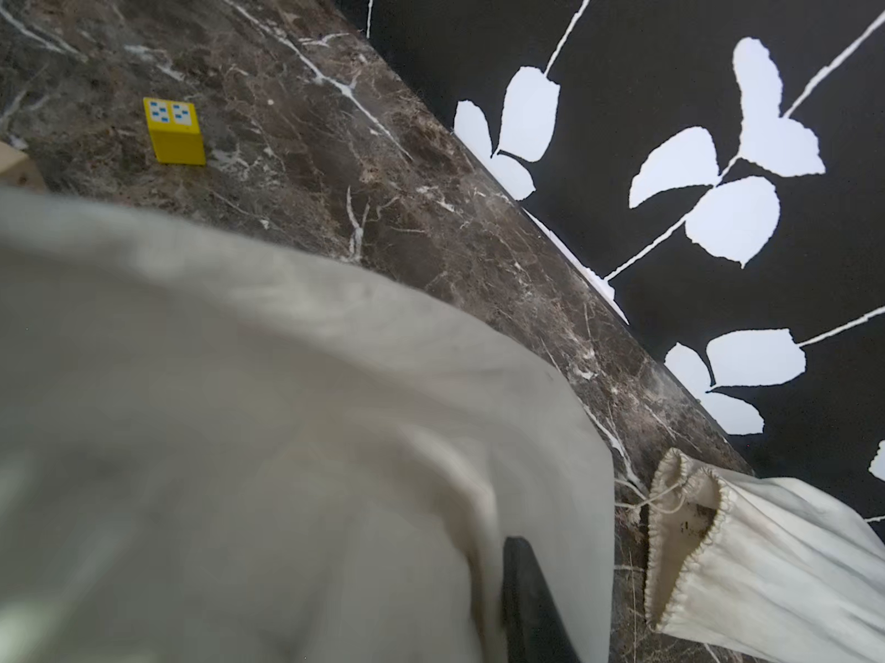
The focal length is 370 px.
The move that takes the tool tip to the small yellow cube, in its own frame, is 218 millimetres left, 96 millimetres up and 231 millimetres forward.
